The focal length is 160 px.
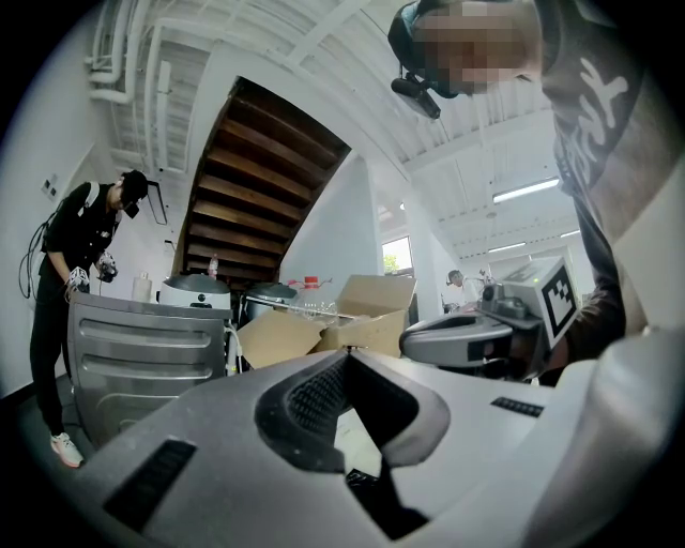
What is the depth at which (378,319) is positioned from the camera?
700 millimetres

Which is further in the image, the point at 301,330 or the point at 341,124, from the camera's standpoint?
the point at 341,124

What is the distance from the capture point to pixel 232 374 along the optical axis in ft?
1.309

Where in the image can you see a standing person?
[51, 332]

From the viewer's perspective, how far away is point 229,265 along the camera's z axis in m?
1.919

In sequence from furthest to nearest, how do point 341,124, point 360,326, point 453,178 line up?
1. point 453,178
2. point 341,124
3. point 360,326

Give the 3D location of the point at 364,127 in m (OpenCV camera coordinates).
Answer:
(0.183, -1.304, 1.151)

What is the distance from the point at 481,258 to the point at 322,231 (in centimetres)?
625.9

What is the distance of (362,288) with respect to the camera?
48.10 inches

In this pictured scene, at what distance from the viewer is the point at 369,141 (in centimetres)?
128.2

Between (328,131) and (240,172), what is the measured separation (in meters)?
0.950

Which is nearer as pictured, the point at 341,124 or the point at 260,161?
the point at 341,124

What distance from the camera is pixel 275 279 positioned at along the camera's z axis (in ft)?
7.744

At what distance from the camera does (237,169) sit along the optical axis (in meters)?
1.186

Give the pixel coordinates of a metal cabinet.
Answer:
(146, 359)

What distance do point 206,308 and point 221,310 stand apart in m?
0.045

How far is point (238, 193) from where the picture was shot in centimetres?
134.9

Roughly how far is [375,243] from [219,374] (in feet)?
4.095

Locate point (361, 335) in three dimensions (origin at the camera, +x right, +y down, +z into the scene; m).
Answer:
(0.069, 0.249, 0.618)
